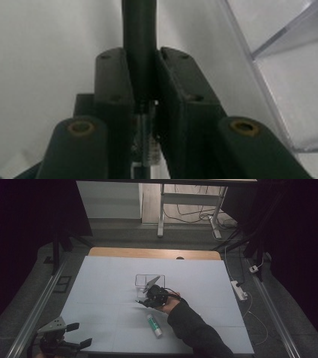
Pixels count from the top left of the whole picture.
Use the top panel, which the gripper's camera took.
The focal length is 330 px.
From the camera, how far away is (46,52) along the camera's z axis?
143mm

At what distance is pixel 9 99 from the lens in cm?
13.8

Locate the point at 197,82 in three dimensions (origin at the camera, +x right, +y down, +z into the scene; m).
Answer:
(0.009, -0.002, 0.086)

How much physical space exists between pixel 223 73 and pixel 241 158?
0.283 feet

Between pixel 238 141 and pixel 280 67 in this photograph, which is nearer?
pixel 238 141

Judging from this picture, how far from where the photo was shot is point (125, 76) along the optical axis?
0.087 meters

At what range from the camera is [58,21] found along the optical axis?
0.481ft

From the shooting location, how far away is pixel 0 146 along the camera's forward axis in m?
0.134

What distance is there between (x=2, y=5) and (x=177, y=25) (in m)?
0.083

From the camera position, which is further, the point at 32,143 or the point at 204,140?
the point at 32,143

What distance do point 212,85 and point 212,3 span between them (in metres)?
0.039

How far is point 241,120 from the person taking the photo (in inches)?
3.06

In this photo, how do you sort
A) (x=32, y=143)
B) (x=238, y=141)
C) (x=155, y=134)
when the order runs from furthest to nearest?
1. (x=32, y=143)
2. (x=155, y=134)
3. (x=238, y=141)

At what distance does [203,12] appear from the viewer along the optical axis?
6.05 inches

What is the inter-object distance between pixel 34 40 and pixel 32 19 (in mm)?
11

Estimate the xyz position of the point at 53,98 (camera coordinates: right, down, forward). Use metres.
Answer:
(-0.046, 0.004, 0.140)

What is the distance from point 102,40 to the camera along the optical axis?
147mm
